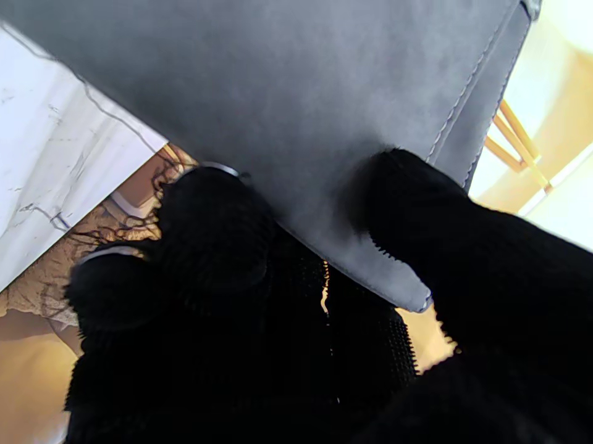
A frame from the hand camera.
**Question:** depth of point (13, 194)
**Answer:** 277 mm.

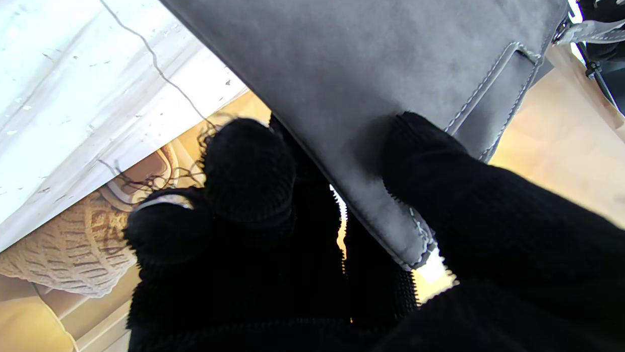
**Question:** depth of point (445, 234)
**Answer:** 65 mm.

